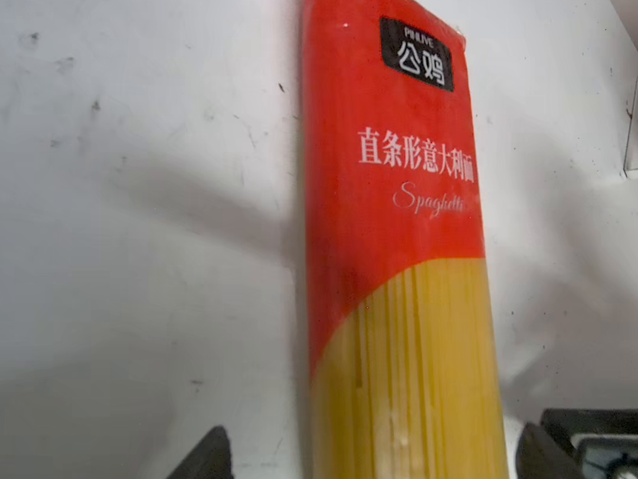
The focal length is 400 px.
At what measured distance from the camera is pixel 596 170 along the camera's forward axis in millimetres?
332

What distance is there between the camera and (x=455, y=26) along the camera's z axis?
22.0 cm

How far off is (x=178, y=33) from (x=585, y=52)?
412mm

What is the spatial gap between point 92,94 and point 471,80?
0.19m

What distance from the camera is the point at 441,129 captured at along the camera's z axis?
14.8 cm

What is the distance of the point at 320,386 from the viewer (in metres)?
0.12

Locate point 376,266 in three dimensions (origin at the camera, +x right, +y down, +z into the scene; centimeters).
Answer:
(1.9, 0.8, 12.5)

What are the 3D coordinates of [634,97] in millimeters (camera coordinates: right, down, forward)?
(405, -170, 452)

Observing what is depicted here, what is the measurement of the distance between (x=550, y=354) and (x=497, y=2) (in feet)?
0.74

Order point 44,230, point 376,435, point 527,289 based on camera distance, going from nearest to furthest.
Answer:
point 44,230, point 376,435, point 527,289

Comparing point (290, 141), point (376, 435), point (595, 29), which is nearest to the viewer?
point (376, 435)

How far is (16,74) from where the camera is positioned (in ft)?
0.32

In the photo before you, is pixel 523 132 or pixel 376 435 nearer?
pixel 376 435

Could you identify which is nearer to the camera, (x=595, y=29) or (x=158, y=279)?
(x=158, y=279)

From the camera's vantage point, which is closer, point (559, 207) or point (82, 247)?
point (82, 247)

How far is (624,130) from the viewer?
0.40 meters

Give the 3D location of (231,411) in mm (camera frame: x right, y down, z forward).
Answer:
(-23, 45, 119)

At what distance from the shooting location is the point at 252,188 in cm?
13.0

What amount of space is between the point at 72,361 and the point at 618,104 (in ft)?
1.74

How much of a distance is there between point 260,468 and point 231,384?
0.03m

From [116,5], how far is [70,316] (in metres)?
0.08

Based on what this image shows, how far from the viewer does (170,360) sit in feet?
0.36

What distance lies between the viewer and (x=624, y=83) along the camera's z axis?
17.16 inches
